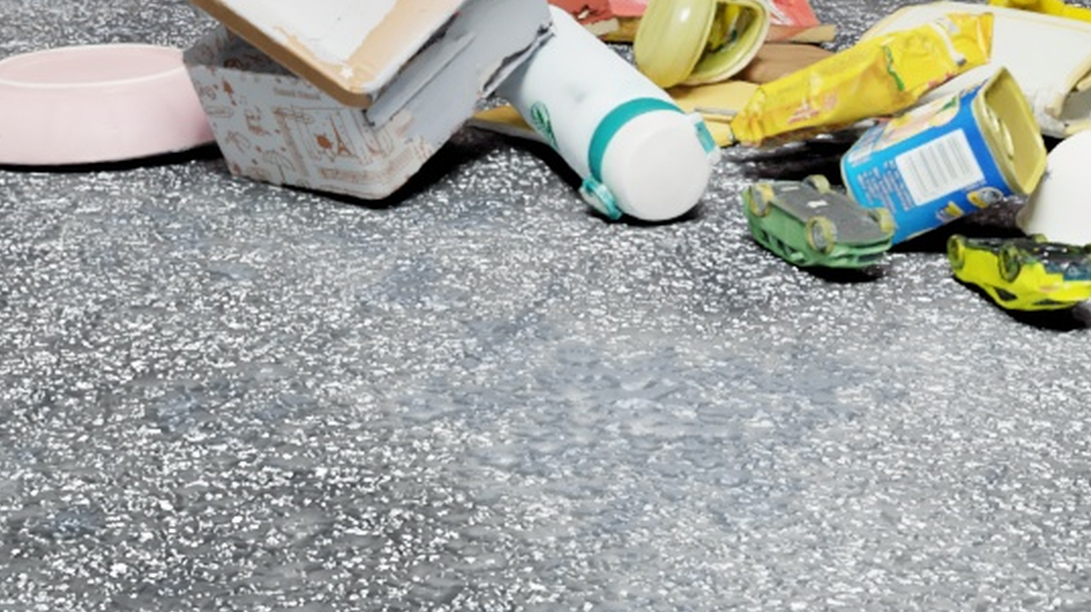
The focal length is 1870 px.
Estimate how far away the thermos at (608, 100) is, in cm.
105.5
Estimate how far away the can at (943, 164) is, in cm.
95.9
